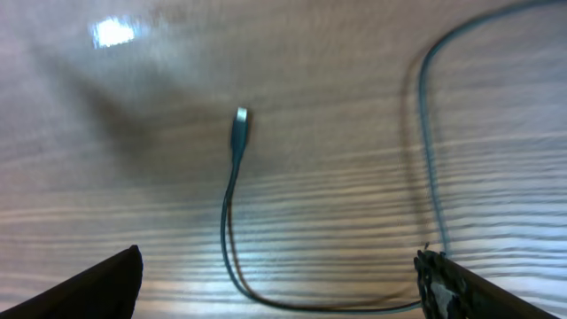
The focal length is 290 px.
distance pixel (311, 302) and pixel (179, 30)
Give it in m. Tell me briefly.

The distance is about 0.243 m.

For my depth test, please say which of pixel (311, 302) and pixel (327, 151) is the farther object. Tell me briefly.

I'd go with pixel (311, 302).

how far away is pixel (162, 34) from the camera in this shot
Give it in m. Tell me briefly.

The depth is 0.218 m.

Judge whether pixel (113, 49) lies more than 0.6 m away from the camera. Reply YES or NO.

NO

Estimate how far from the lens pixel (179, 30) is. Give it in m. Tell me briefly.

Somewhere near 0.215 m.

Tell me the distance between pixel (327, 151) and pixel (113, 49). Give it in m. Tell me briefly.

That's roughly 0.189 m.

